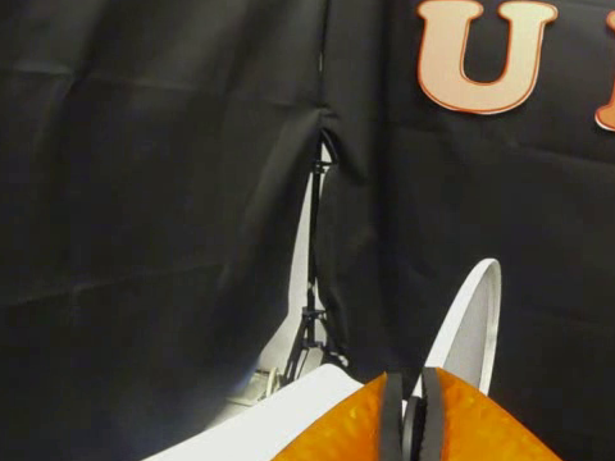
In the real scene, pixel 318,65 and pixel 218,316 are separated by thirty-five inches, point to point.
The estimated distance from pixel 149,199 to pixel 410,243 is twenty-nine inches.
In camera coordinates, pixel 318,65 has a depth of forty-six inches.
